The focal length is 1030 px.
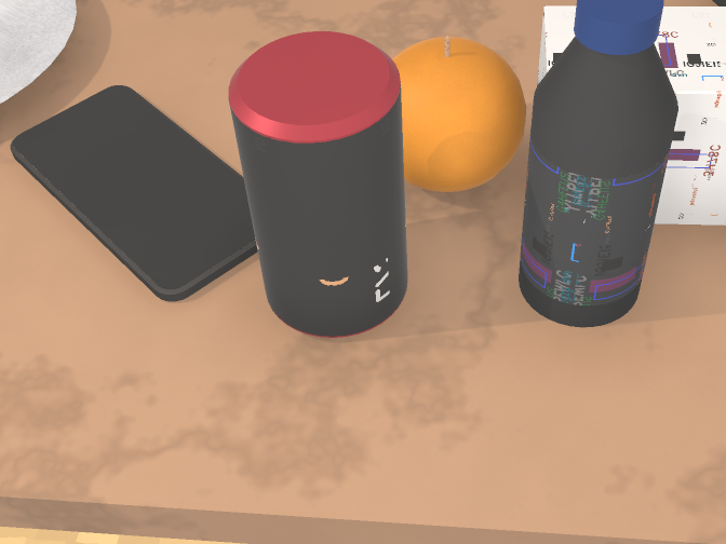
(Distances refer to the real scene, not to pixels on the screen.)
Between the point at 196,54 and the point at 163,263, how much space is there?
0.177 meters

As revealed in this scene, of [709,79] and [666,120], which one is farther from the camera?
[709,79]

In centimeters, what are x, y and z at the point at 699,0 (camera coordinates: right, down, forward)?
(20.1, -16.3, 62.0)

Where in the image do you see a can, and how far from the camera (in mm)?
[324, 179], 387 mm

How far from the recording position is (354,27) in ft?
2.041

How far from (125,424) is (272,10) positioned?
307 mm

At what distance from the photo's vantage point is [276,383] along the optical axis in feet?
1.468

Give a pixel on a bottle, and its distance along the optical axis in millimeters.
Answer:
[596, 165], 389 millimeters

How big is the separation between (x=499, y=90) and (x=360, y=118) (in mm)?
123

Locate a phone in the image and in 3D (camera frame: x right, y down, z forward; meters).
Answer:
(143, 190), at (-0.111, -0.041, 0.523)

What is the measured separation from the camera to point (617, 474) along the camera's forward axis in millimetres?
409

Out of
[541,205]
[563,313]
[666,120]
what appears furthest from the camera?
[563,313]

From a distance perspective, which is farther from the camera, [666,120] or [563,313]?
[563,313]

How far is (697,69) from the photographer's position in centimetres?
44.9

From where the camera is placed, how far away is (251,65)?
1.309 feet

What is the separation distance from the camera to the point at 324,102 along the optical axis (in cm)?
38.1

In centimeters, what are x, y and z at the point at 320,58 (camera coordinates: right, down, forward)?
(-1.6, -8.2, 39.9)

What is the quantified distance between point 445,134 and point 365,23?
179 millimetres

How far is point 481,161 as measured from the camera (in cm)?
48.2

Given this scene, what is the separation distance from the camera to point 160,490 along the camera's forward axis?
41.5cm
